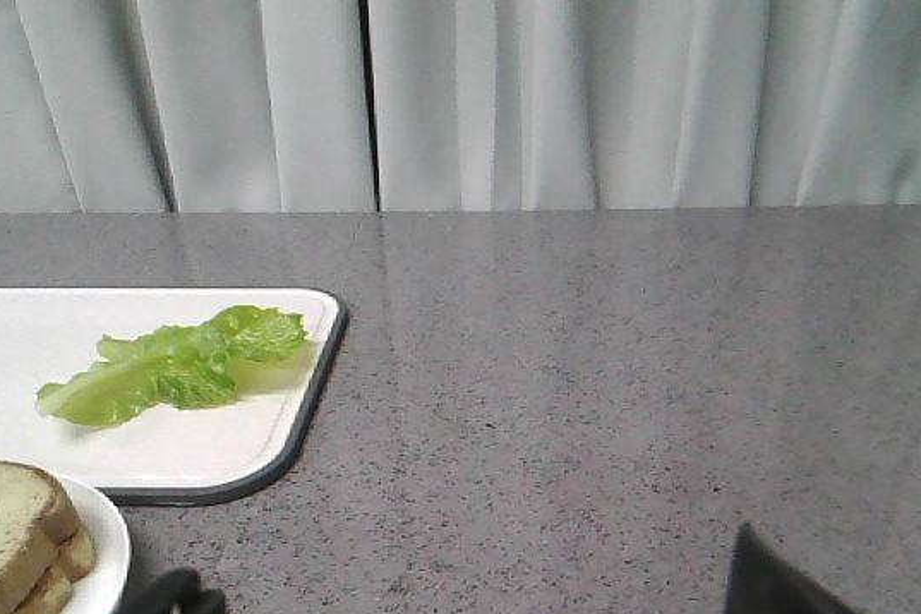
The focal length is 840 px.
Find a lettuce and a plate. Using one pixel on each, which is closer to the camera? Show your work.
Lettuce: at (180, 367), depth ≈ 50.4 cm
Plate: at (98, 592), depth ≈ 36.1 cm
Comparison: 36.1 < 50.4
Answer: plate
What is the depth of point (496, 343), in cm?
56.2
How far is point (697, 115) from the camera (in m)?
0.729
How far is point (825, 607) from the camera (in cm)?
9.4
